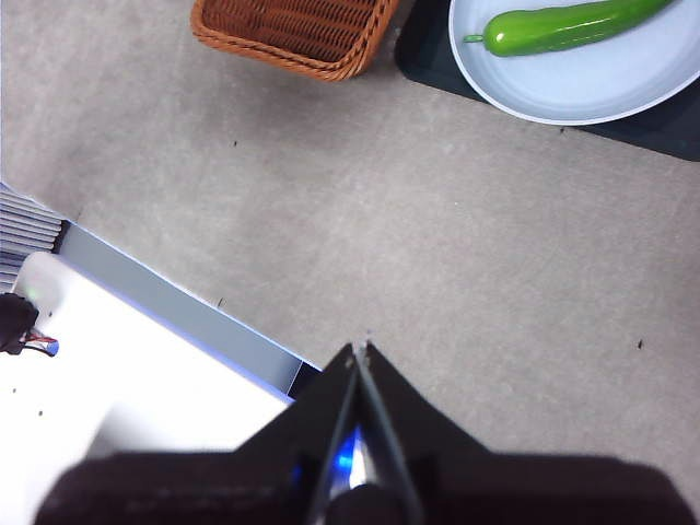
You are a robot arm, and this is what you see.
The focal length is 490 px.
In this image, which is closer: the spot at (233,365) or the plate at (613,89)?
the plate at (613,89)

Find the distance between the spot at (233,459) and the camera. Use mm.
about 57 mm

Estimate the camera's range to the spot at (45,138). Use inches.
about 23.3 in

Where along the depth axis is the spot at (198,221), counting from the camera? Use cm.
about 48.8 cm

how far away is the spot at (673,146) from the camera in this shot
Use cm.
about 34.3 cm

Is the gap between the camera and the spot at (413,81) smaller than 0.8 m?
yes

